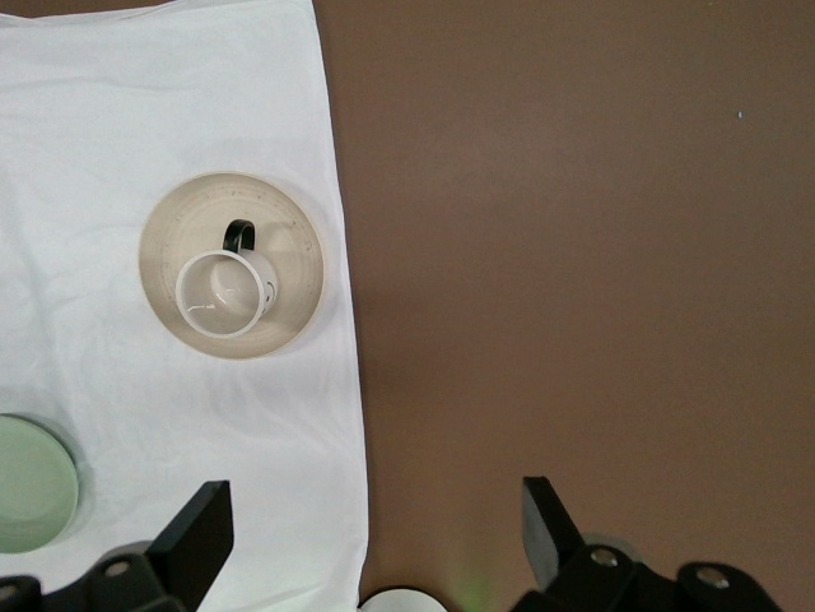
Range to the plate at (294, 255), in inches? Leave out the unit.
23.7
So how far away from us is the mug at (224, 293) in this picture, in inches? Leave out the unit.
23.6
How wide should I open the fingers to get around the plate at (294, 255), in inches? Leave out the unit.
8.8
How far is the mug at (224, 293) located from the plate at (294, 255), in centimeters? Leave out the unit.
9.7
